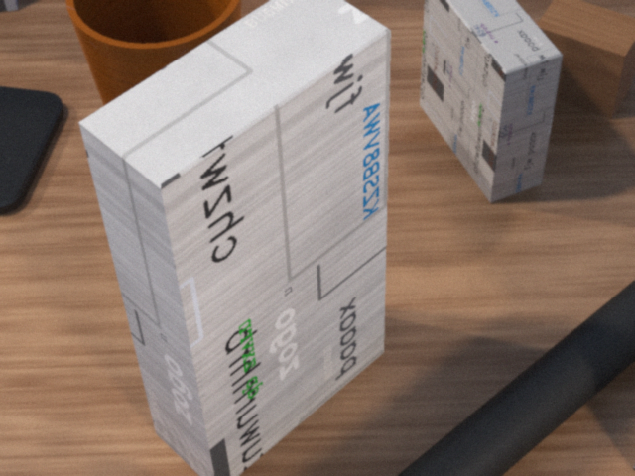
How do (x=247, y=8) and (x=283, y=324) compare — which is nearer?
(x=283, y=324)

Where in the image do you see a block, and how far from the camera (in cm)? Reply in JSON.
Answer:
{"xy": [591, 55], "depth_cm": 57.7}

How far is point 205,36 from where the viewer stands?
1.613 ft

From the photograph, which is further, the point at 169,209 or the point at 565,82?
the point at 565,82

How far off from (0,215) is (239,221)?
0.23m

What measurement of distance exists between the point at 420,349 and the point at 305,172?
0.15 metres

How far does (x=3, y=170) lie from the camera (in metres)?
0.58

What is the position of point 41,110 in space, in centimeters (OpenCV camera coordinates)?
(-13.4, -6.2, 60.3)

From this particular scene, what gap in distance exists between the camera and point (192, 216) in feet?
1.18

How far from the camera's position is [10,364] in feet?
1.70

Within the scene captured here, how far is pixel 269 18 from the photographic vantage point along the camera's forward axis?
0.39m

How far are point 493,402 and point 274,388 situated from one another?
0.275ft

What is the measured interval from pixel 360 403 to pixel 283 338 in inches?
2.80

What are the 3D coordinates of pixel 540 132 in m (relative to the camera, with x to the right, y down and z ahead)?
(0.097, -0.046, 0.543)

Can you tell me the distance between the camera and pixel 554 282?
0.54 metres

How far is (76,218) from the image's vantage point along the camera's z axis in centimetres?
56.8

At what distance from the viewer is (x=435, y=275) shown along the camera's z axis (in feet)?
1.78

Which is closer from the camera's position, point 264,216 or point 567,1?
point 264,216
